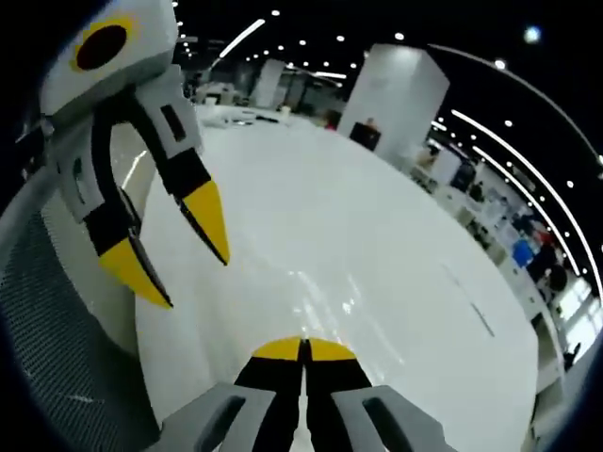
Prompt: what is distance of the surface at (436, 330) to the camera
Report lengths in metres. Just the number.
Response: 0.242

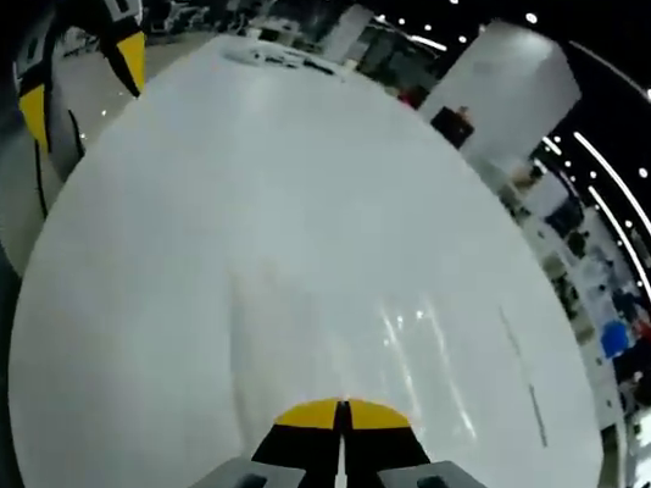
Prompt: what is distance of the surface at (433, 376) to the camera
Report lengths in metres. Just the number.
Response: 0.201

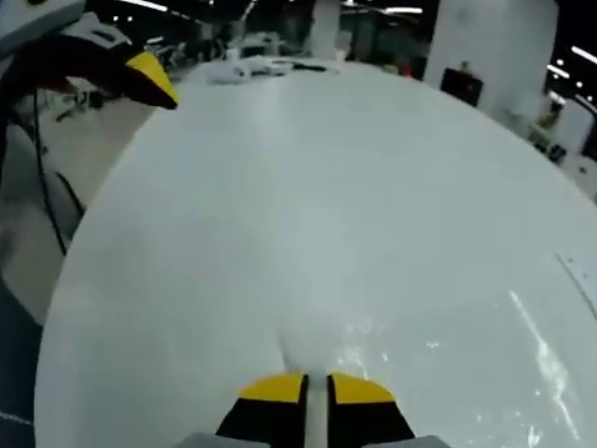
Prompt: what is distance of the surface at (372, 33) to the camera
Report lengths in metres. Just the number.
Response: 3.667

